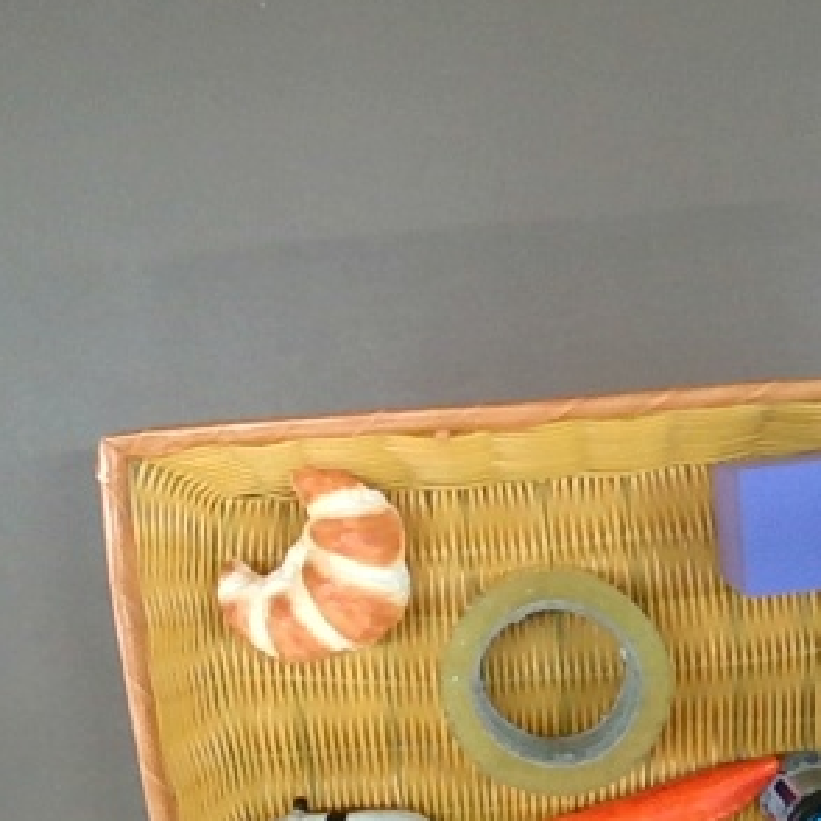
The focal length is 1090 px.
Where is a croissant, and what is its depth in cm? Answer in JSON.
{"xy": [336, 590], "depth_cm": 51.9}
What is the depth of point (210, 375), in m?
0.562
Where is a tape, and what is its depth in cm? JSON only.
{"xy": [573, 763], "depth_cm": 53.1}
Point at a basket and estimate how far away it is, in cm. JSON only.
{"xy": [593, 484], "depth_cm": 56.6}
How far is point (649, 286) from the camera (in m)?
0.557
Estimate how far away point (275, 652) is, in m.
0.537
